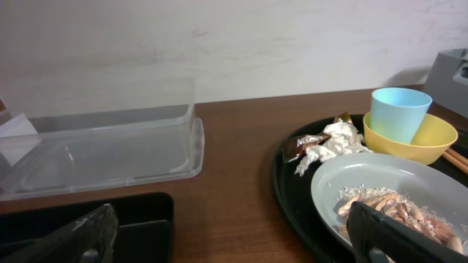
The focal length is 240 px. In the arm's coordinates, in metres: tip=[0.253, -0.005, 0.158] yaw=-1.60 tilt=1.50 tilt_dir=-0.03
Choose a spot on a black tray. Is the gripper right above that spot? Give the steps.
Black tray: at (291, 185)
Going straight down, the gripper lands: below the picture
Offset right in the picture ≈ 0.071 m
Offset up in the picture ≈ 0.189 m
Picture right, in the arm's axes = (cos(yaw), sin(yaw)) = (cos(-1.60), sin(-1.60)) = (-0.029, -1.000)
Picture up, in the arm's axes = (-sin(yaw), cos(yaw)) = (1.000, -0.029)
Move = offset right · picture right + offset up · picture up = 0.071 · (-0.029, -1.000) + 0.189 · (1.000, -0.029) = (0.187, -0.076) m
Goal = tip + move = (0.253, -0.005) + (0.187, -0.076) = (0.440, -0.081) m
Length of the move = √(0.187² + (-0.076)²) = 0.202 m
Lined up (within 0.02 m)? 0.202 ≥ 0.02, so no
